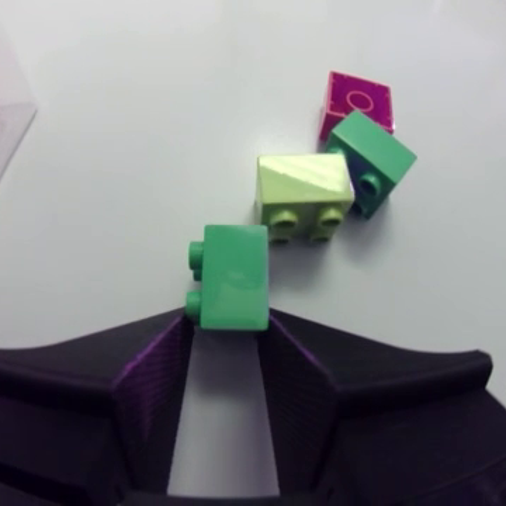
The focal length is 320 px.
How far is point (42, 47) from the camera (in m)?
0.206
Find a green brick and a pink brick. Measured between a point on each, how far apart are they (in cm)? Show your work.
Green brick: pixel (226, 307), depth ~ 8.4 cm
Pink brick: pixel (357, 93), depth ~ 13.1 cm
Difference across the image ~ 10.5 cm
Depth difference = 13.1 - 8.4 = 4.7 cm
Total distance = sqrt(difference across the image**2 + depth difference**2) = sqrt(10.5**2 + 4.7**2) = 11.5 cm
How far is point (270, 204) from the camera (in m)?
0.099
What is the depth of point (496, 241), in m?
0.119
